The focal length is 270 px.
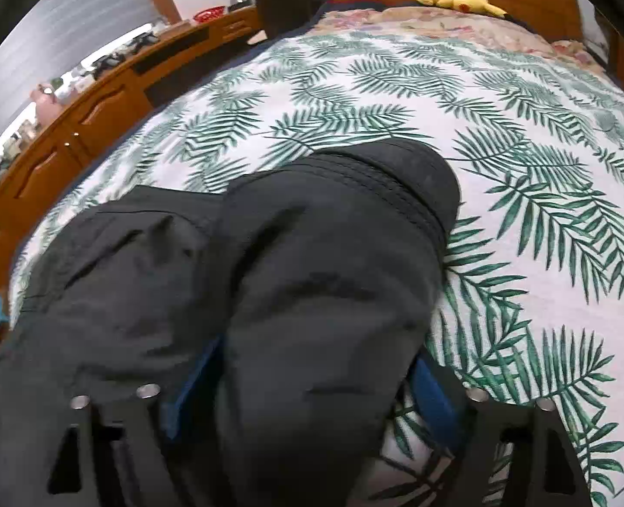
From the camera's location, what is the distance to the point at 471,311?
0.395ft

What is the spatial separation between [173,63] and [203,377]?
143.1 cm

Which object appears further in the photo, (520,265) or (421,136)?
(421,136)

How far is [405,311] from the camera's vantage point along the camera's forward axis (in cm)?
9.5

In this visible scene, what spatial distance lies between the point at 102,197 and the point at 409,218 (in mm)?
459

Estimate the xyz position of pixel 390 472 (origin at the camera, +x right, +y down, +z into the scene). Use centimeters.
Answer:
(3.5, 9.6, 8.3)

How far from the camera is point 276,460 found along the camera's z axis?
68 millimetres

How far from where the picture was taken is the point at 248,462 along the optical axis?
69 mm

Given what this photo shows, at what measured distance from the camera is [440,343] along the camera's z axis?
0.381ft

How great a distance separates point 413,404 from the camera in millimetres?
102

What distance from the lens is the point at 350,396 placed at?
79 millimetres

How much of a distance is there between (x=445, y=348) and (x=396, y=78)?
1.217ft

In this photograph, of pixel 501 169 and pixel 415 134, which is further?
pixel 415 134

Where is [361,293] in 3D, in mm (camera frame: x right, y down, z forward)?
(18, 14, 93)

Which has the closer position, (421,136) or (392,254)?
(392,254)

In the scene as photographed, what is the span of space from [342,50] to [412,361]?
622 millimetres

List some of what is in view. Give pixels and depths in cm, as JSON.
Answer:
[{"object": "jacket", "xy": [320, 283], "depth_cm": 9.2}]

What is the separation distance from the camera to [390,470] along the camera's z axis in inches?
3.32
